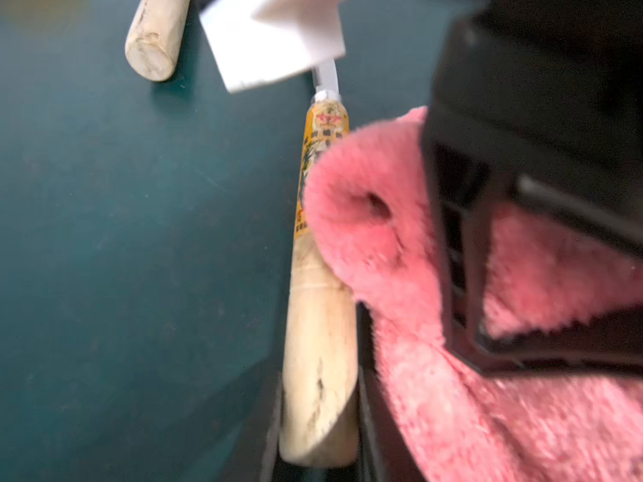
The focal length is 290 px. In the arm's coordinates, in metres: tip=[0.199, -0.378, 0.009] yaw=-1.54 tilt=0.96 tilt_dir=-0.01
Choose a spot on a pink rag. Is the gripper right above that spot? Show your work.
Pink rag: at (533, 423)
Spot straight below the gripper: (318, 392)
Error right in the image ≈ 0.055 m
Error up in the image ≈ -0.007 m
Image right, in the arm's axes = (cos(yaw), sin(yaw)) = (cos(-1.54), sin(-1.54)) = (0.031, -1.000)
Image up, in the arm's axes = (-sin(yaw), cos(yaw)) = (1.000, 0.031)
Move = error right × image right + error up × image up = 0.055 × (0.031, -1.000) + (-0.007) × (1.000, 0.031) = (-0.005, -0.055) m
New position = tip + move = (0.199, -0.378) + (-0.005, -0.055) = (0.194, -0.433) m
Length of the move = √((-0.005)² + (-0.055)²) = 0.055 m
Lined up (within 0.02 m)? 0.055 ≥ 0.02, so no
